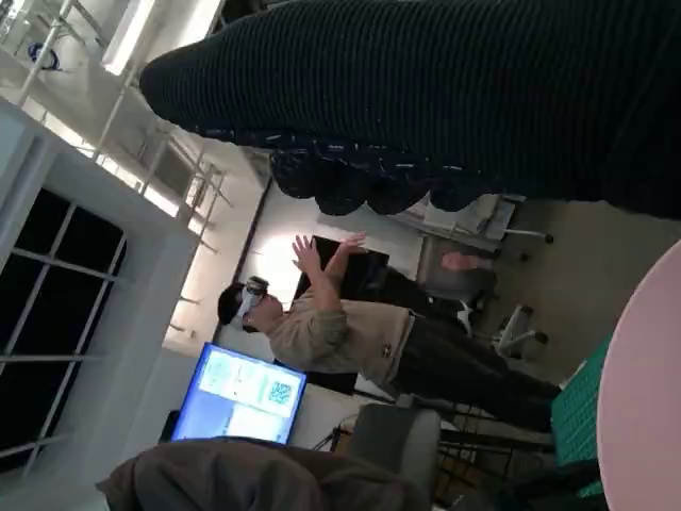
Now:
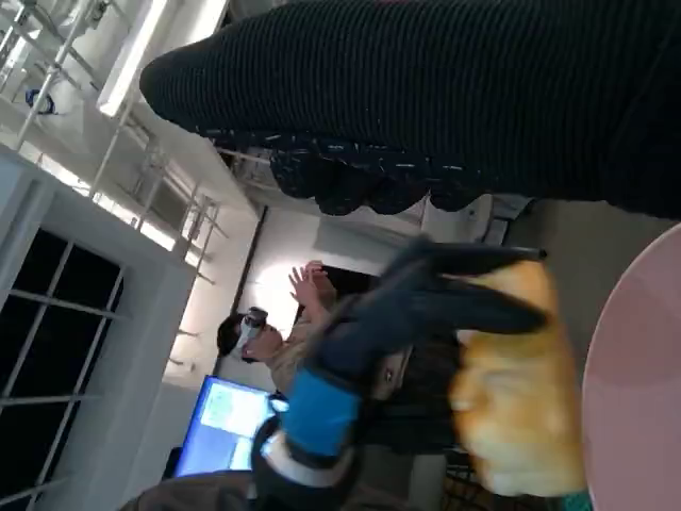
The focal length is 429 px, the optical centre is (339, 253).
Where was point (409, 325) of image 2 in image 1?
moved
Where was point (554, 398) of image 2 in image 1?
moved
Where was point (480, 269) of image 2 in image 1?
moved
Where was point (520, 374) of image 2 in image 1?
moved
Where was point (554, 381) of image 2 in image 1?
moved
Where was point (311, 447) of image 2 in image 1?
moved
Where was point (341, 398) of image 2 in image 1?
moved
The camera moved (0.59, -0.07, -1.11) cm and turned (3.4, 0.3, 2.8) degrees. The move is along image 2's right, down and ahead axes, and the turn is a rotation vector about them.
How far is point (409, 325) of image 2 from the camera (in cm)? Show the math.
Match in image 1: it moved, so can't triangulate
Depth by eye ~ 17.0 cm
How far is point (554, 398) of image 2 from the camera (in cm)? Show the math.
Match in image 1: it moved, so can't triangulate
Depth by eye ~ 16.7 cm
